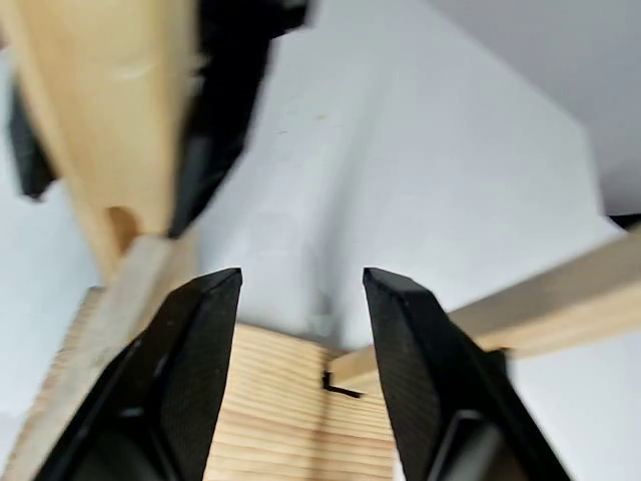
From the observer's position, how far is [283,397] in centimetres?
21.3

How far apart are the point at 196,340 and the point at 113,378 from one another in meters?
0.016

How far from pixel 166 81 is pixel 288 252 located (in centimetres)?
20.6

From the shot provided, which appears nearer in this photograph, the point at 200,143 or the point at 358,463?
the point at 200,143

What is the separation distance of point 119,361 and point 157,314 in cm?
1.2

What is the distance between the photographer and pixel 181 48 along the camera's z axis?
78 millimetres

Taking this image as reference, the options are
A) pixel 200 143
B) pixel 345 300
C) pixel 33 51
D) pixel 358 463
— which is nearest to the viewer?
pixel 33 51

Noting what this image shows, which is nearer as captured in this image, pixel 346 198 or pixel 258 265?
pixel 258 265

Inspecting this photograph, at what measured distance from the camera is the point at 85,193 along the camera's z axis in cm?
9.9

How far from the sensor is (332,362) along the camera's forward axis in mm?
237

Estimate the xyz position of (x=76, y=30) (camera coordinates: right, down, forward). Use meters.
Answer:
(-0.050, -0.048, 0.064)

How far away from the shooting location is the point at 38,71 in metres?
0.070

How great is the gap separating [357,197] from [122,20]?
284 millimetres

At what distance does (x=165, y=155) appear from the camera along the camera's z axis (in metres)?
0.091

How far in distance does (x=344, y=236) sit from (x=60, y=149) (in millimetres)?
245

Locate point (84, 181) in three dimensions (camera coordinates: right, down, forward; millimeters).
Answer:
(-72, -24, 96)

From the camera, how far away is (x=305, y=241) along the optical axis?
0.289 metres

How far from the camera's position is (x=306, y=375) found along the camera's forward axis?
22.6 centimetres

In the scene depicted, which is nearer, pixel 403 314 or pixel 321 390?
pixel 403 314

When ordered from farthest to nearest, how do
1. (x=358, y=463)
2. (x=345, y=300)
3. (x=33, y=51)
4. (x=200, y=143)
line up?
(x=345, y=300) > (x=358, y=463) > (x=200, y=143) > (x=33, y=51)

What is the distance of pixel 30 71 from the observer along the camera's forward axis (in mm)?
70

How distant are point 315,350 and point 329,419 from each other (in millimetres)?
49

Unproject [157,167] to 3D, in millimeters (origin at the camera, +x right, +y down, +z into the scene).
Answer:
(-47, -27, 93)
